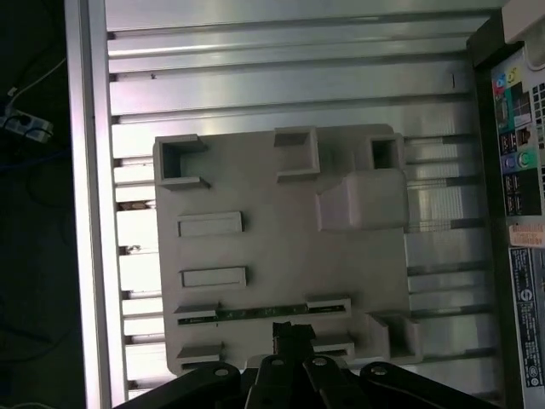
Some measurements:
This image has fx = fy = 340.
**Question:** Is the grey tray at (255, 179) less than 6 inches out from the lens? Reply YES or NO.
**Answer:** NO

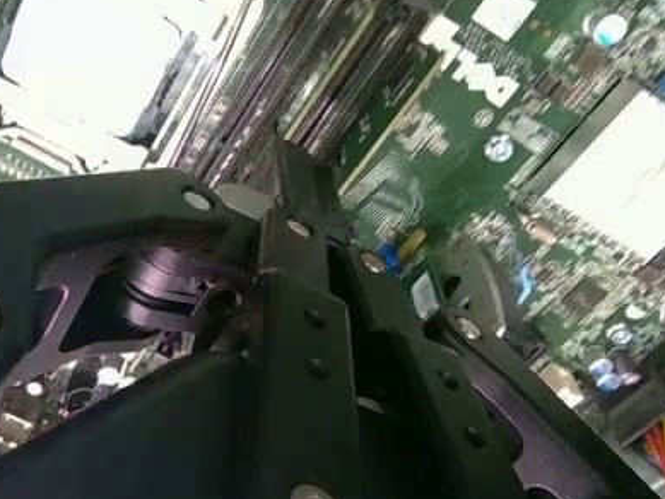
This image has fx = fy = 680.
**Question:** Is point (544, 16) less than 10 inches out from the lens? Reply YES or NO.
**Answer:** YES

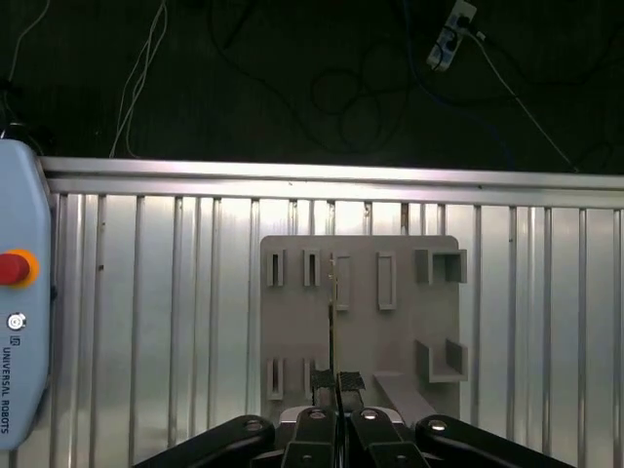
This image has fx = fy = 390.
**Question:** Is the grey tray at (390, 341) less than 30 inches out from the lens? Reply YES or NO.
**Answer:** YES

